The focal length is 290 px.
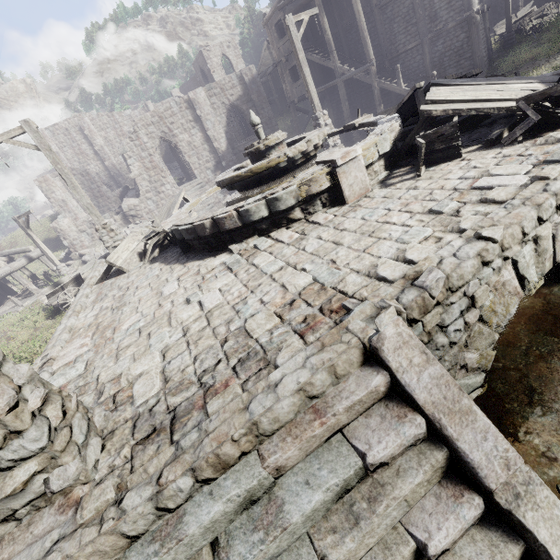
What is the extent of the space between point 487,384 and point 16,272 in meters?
24.6

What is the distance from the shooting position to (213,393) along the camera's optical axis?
2588mm

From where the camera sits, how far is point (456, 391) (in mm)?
2081

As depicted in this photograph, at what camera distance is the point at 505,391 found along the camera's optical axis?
3.09 m

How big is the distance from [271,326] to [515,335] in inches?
117

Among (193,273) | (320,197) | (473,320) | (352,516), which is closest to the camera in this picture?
(352,516)

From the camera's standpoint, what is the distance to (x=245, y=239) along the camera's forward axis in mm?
5608

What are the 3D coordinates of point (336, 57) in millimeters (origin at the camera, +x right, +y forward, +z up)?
(3766, 19614, 14870)

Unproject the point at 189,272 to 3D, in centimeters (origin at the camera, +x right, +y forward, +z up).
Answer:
(-177, 574, 15)

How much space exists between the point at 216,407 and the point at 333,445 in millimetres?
935

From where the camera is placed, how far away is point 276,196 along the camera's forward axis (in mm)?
4995

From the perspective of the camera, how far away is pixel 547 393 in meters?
2.92

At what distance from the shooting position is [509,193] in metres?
3.22

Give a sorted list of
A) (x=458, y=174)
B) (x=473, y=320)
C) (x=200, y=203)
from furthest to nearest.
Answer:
(x=200, y=203) > (x=458, y=174) > (x=473, y=320)

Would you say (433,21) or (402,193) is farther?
(433,21)

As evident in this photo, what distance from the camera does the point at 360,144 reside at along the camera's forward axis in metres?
5.33

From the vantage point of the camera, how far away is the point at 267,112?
26420mm

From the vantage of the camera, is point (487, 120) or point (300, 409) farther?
point (487, 120)

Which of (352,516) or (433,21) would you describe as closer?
(352,516)

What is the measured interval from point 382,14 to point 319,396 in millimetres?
24927

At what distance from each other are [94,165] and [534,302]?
47.3 metres

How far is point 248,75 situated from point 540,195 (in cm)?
2807

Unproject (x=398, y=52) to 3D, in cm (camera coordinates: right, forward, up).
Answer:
(770, 1915, 1482)
